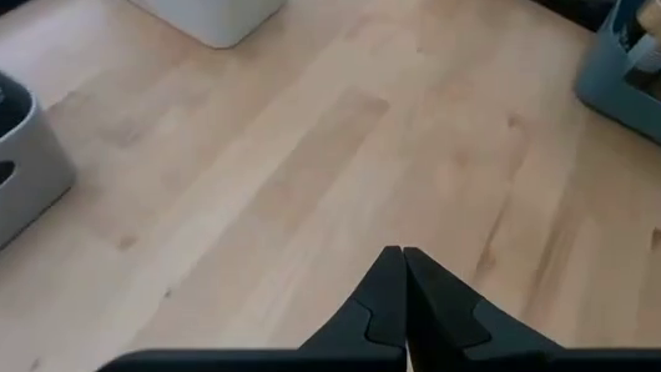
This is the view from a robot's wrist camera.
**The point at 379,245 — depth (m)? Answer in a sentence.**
The depth is 0.332 m.

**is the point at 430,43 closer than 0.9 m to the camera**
Yep

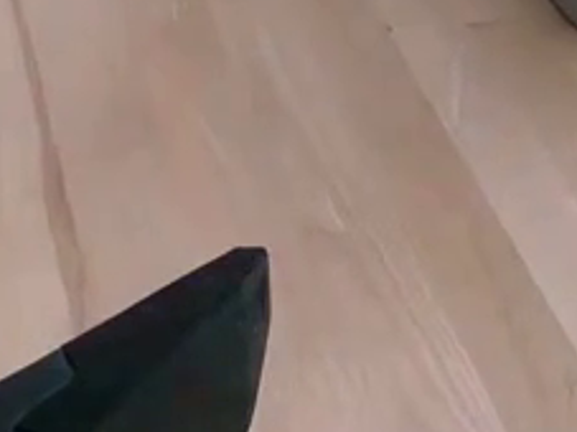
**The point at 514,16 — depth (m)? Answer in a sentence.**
The depth is 0.485 m.

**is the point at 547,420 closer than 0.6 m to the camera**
Yep

